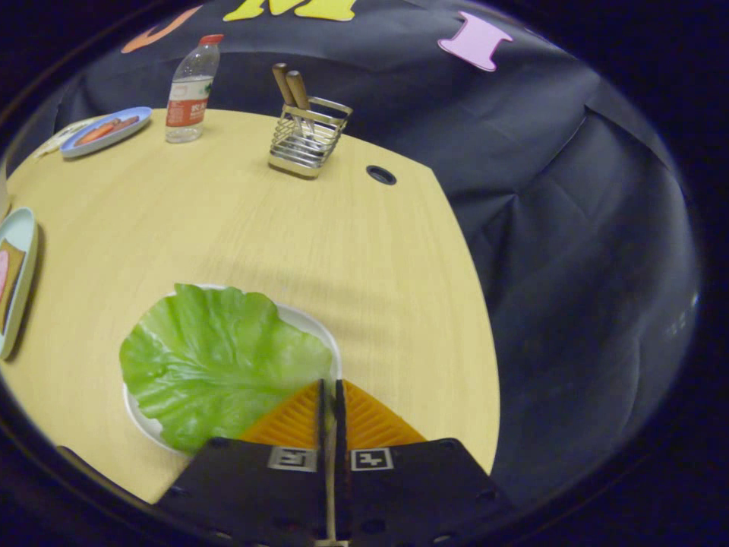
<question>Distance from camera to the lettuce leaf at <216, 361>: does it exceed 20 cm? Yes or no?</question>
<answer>No.</answer>
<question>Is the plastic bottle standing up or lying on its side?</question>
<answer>Standing upright</answer>
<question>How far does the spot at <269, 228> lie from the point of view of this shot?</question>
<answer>Depth: 20.7 cm.</answer>
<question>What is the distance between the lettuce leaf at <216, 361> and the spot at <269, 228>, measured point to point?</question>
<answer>Looks like 14.0 cm.</answer>
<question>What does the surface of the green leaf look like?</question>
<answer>It is wrinkled, with pale veins branching across it.</answer>
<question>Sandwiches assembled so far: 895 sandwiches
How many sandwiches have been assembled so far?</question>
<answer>895 sandwiches</answer>
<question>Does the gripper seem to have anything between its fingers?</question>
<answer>No object is clearly visible between the fingers, which are close together over the edge of the plate.</answer>
